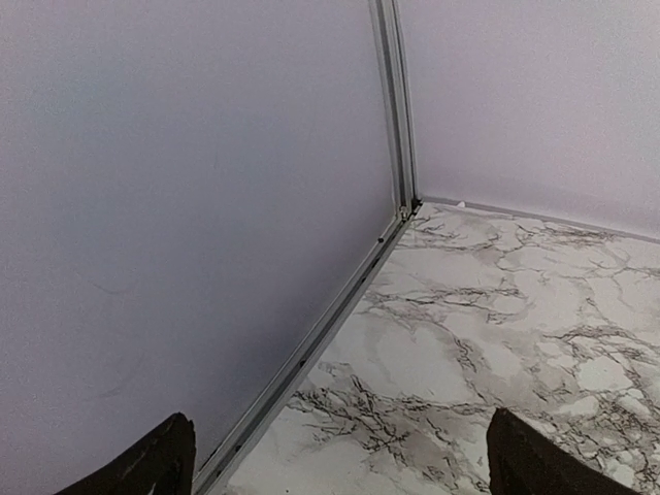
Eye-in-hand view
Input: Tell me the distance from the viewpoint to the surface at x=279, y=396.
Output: 0.325 metres.
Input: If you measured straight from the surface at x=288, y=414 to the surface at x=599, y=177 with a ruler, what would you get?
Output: 0.494 metres.
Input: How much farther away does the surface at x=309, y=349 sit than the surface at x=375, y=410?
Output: 0.110 metres.
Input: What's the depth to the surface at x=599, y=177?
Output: 0.387 metres.
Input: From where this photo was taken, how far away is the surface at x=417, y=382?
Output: 0.288 metres.
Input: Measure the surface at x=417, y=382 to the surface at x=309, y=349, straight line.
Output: 0.138 metres.
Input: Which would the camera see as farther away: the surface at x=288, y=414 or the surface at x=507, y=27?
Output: The surface at x=507, y=27.
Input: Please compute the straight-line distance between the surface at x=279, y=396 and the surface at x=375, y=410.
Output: 0.104 metres.
